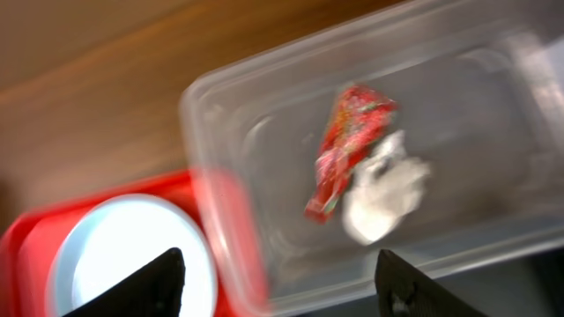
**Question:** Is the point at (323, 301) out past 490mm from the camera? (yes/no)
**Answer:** no

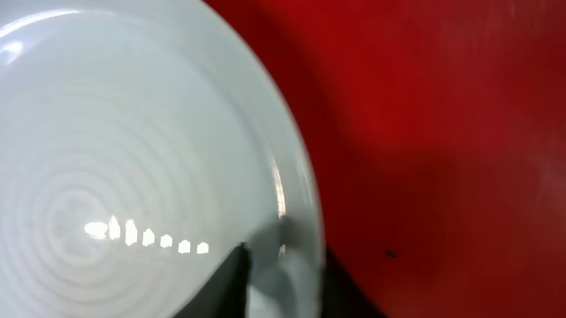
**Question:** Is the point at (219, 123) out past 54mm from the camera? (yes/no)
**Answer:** yes

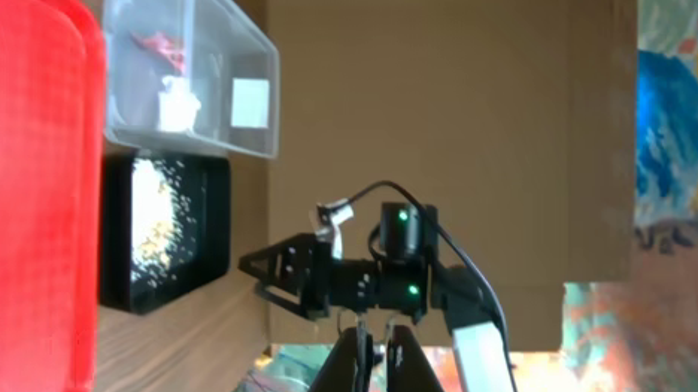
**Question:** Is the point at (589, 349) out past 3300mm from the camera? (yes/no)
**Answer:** no

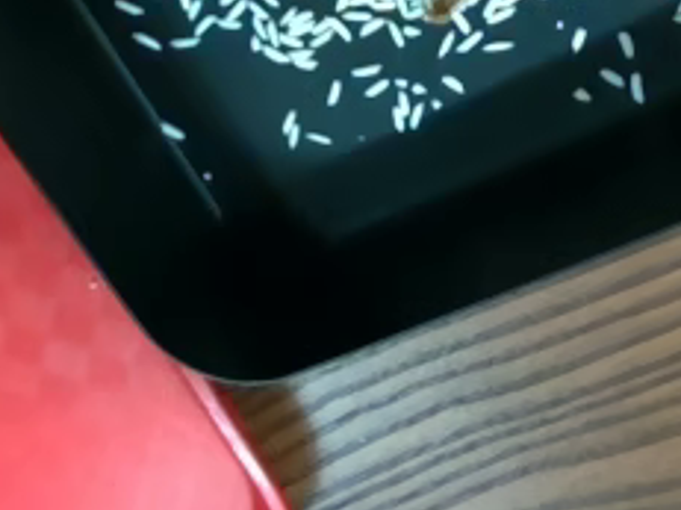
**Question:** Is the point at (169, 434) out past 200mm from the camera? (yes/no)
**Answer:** yes

